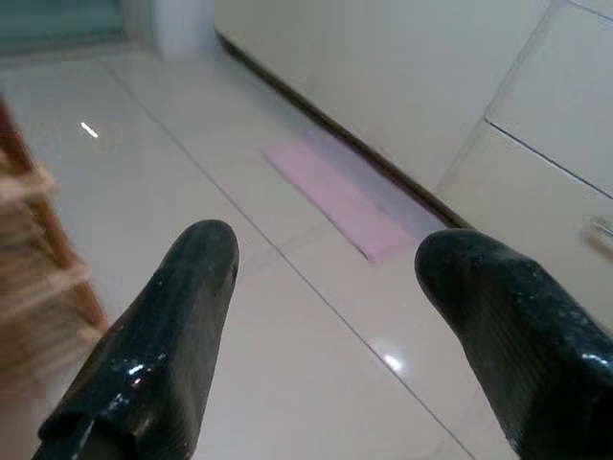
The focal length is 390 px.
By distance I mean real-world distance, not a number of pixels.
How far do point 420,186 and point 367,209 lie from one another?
168 millimetres

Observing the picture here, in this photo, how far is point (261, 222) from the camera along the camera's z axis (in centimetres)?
93.0

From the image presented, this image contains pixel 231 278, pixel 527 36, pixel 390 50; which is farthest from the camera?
pixel 390 50

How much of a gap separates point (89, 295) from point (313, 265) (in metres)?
0.451

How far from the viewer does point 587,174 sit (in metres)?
0.729

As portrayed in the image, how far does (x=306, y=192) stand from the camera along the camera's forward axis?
1.019 m

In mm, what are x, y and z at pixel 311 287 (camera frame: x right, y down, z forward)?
(11, 140, 850)

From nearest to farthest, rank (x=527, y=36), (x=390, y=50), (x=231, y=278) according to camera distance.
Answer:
(x=231, y=278) → (x=527, y=36) → (x=390, y=50)

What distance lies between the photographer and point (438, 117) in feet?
2.956

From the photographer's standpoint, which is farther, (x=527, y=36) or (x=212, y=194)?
(x=212, y=194)

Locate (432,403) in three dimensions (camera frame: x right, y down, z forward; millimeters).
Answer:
(244, 349, 745)

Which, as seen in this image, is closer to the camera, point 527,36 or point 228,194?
point 527,36

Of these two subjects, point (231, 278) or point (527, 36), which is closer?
point (231, 278)

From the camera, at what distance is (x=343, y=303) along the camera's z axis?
0.840 metres

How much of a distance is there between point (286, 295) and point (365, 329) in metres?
0.181

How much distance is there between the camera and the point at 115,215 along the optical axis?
2.825 ft

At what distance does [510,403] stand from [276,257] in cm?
81.9

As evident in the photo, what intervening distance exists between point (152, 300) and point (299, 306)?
2.540 feet

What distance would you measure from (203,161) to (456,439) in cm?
85.3

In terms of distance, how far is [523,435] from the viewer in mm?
66

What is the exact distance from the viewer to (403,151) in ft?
3.336

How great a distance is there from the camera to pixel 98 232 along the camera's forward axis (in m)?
0.826

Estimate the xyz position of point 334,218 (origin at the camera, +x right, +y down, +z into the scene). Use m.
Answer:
(0.071, -0.014, 0.979)
